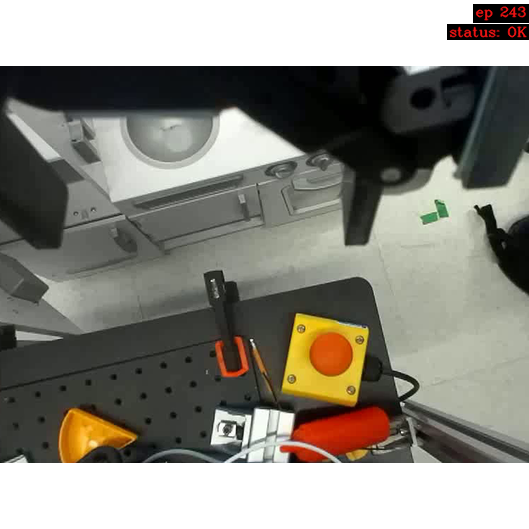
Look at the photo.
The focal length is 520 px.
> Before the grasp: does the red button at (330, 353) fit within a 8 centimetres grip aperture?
Yep
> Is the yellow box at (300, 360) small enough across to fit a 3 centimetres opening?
Nope
